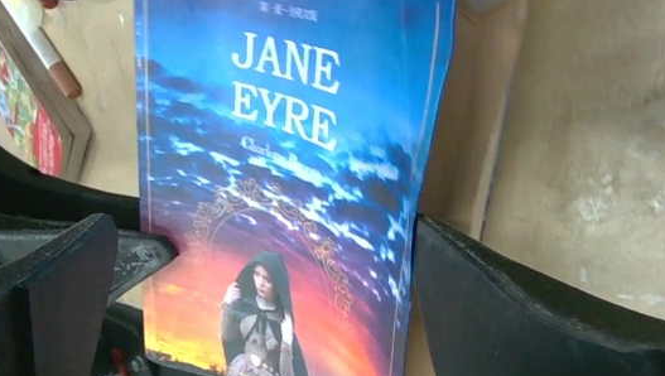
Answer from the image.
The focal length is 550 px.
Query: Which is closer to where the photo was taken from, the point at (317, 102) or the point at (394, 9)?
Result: the point at (394, 9)
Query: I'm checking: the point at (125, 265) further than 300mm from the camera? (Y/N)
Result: N
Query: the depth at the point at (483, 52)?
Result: roughly 180mm
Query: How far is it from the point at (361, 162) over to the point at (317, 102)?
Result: roughly 24mm
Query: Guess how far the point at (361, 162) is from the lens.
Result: roughly 174mm
